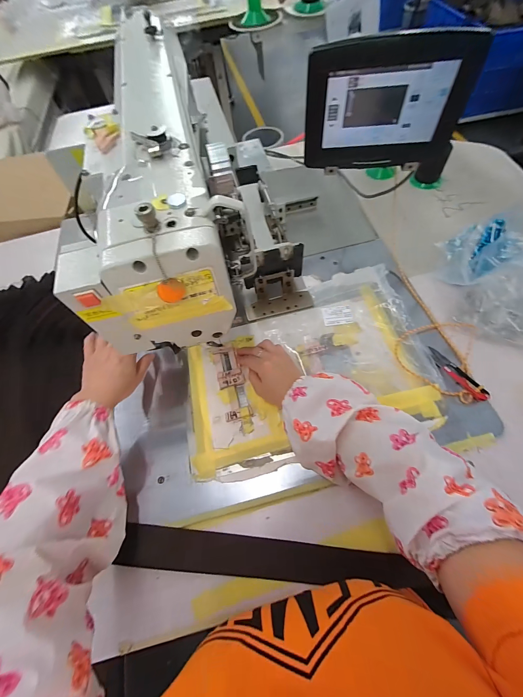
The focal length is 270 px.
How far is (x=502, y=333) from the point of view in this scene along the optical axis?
1.415 ft

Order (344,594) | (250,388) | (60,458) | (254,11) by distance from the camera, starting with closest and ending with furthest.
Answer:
(344,594), (60,458), (250,388), (254,11)

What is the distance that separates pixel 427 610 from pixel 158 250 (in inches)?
14.02

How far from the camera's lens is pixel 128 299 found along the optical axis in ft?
0.865

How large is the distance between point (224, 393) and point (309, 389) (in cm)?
14.5

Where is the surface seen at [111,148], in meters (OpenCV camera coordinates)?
(-0.189, -0.252, 0.346)

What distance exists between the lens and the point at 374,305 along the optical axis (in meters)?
0.491

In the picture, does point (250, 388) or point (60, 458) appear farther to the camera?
point (250, 388)

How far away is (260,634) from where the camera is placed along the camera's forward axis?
219mm

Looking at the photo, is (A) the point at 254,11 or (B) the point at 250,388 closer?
(B) the point at 250,388

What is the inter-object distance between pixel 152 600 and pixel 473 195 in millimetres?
917

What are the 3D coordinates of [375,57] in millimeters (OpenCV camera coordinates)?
(136, -349, 328)

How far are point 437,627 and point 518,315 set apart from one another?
427 millimetres

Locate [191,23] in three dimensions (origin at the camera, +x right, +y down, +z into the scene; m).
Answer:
(-0.325, -1.520, 1.284)

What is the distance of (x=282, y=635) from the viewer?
0.216 m

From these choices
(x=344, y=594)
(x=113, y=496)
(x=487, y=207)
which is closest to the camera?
(x=344, y=594)

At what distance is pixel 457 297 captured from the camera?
483 millimetres

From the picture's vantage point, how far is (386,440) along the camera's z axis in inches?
12.30

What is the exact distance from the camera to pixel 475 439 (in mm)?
387

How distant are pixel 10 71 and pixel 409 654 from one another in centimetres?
241.5

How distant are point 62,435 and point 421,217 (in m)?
0.710

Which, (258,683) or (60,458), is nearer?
(258,683)

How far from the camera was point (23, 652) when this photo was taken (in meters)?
0.183
